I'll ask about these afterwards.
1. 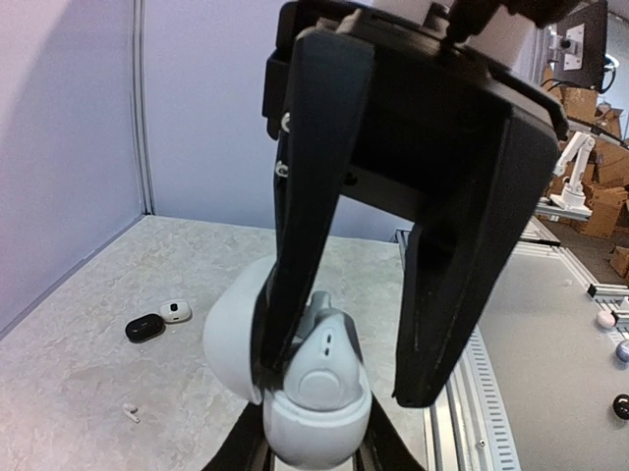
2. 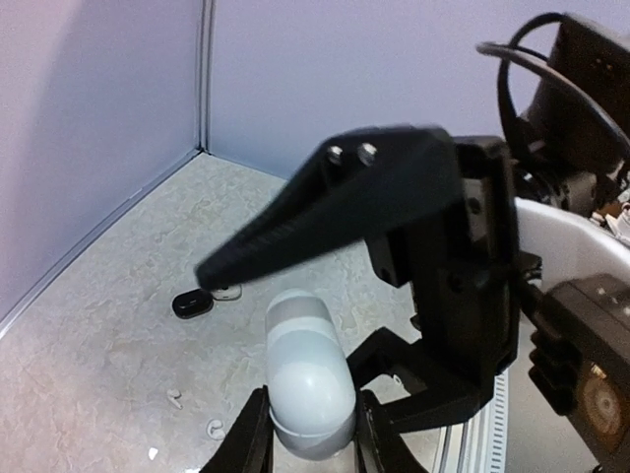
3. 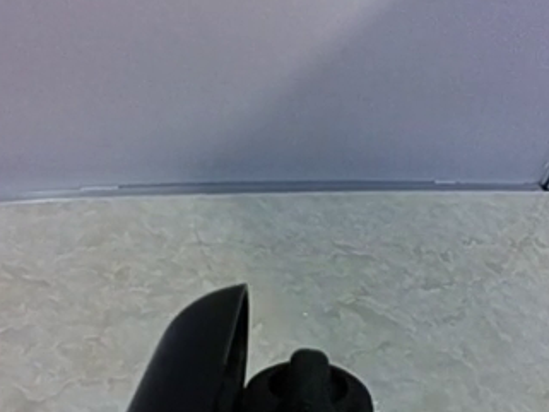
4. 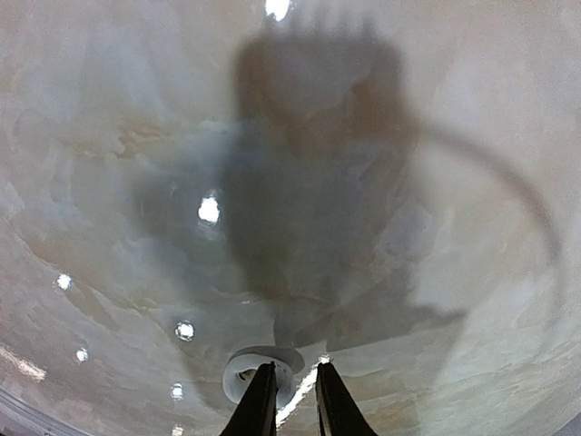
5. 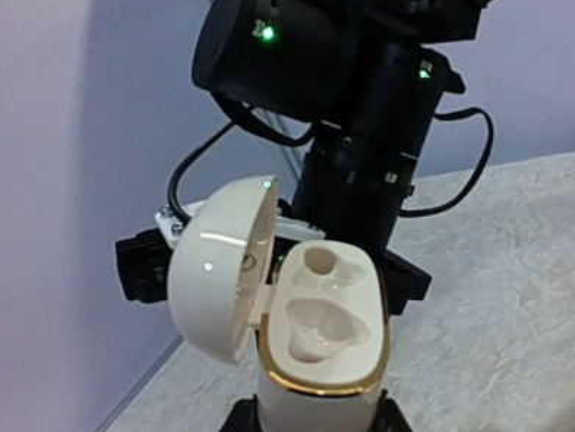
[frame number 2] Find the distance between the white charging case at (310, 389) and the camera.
8.0 cm
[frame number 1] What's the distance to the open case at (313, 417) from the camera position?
5.9 cm
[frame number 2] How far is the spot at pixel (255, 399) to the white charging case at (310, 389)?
1.7 cm
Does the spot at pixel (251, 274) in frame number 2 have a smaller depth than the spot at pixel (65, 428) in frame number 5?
Yes
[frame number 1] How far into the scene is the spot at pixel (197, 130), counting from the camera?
83.5 cm
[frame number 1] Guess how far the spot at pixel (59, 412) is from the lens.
32.0 cm
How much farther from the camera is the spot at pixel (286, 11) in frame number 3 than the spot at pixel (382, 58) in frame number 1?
53.5 cm
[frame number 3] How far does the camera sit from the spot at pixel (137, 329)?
46.6 cm
